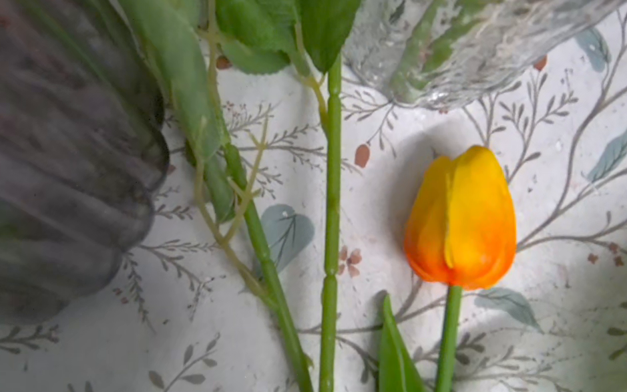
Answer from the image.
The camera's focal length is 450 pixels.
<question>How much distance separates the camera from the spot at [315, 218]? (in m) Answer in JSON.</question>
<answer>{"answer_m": 0.163}</answer>
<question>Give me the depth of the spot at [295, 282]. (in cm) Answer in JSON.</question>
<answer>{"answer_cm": 15.8}</answer>
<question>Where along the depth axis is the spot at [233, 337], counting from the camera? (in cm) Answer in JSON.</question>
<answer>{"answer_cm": 15.0}</answer>
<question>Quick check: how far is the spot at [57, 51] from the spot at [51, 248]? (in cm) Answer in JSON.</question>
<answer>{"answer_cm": 4.0}</answer>
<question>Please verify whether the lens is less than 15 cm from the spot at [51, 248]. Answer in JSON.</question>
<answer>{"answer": true}</answer>
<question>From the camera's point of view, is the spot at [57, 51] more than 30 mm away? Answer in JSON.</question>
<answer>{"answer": true}</answer>
